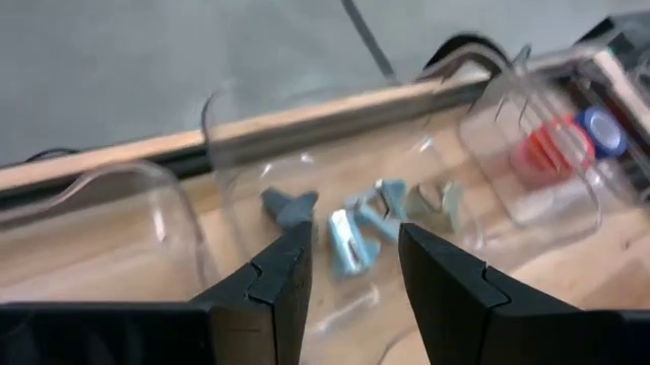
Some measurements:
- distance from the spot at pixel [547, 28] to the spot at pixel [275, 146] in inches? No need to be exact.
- The distance is about 107 in.
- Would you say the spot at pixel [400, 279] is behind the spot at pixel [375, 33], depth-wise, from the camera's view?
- no
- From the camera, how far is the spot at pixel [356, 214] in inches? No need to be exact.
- It's 11 in away.
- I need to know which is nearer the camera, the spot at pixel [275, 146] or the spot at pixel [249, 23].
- The nearer one is the spot at pixel [275, 146].
